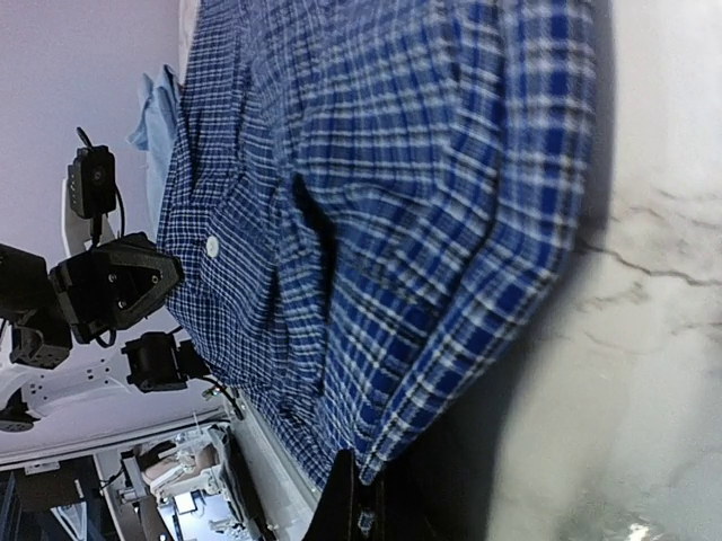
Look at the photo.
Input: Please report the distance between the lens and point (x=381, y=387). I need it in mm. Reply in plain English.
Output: Roughly 96 mm.
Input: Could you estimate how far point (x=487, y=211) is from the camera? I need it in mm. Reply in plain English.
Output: I'd say 74 mm.
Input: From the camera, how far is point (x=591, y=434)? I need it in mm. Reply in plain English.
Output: Around 67 mm.
